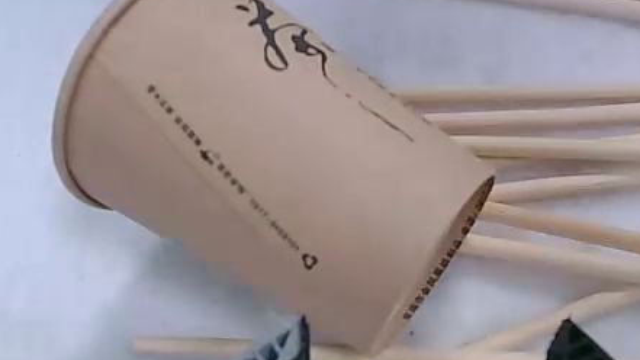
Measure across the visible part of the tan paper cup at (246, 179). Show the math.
Real size ≈ 5.0 cm
Endpoints: (198, 255), (331, 49)
Size in the image = sqrt((331 - 198)^2 + (255 - 49)^2) = 245 px
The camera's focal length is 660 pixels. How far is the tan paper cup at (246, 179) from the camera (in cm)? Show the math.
Depth = focal length * real size / size in the image = 660 * 5.0 / 245 = 13.5 cm
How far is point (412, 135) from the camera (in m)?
0.12
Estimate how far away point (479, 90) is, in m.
0.18
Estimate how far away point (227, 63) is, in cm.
12.5
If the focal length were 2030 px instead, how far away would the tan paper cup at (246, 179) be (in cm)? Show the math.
Depth = focal length * real size / size in the image = 2030 * 5.0 / 245 = 41.4 cm
